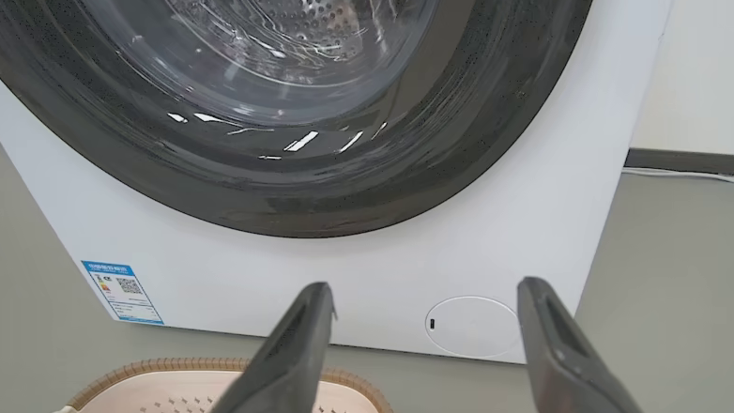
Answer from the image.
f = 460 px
Of the spot at pixel (x=608, y=10) and the spot at pixel (x=429, y=114), which has the smaller depth?

That would be the spot at pixel (x=608, y=10).

How far does the camera sit from the spot at pixel (x=540, y=221)?

426 mm or so.

Compare the depth of the spot at pixel (x=50, y=141) and the spot at pixel (x=683, y=71). Which is farther?

The more distant is the spot at pixel (x=683, y=71).

how far away is the spot at pixel (x=525, y=4) from the camera in this shot

Roughly 296 mm from the viewpoint.

Give me the range from the camera to the spot at pixel (x=685, y=240).

That's 698 mm.

